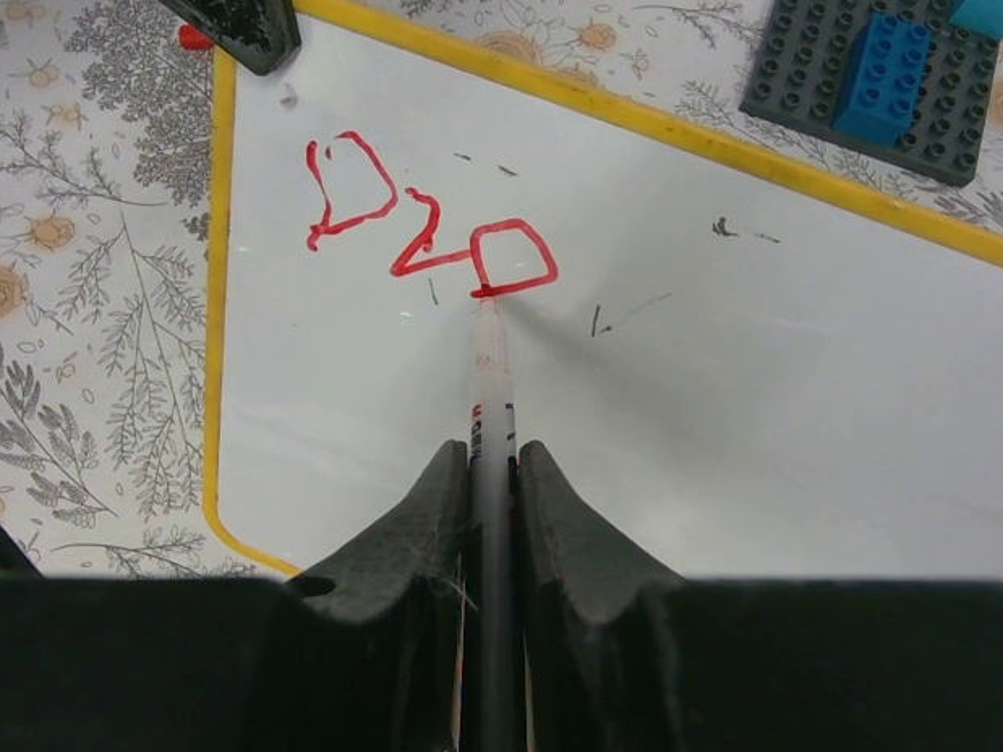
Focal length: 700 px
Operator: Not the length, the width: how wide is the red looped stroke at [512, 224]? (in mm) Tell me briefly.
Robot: About 20 millimetres across.
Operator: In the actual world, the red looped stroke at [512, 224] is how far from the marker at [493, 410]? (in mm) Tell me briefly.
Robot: Estimated: 52 millimetres.
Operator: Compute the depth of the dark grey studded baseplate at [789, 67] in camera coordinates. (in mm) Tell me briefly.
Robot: Depth: 382 millimetres.
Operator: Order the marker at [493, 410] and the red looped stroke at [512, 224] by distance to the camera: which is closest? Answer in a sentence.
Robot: The marker is the nearer one.
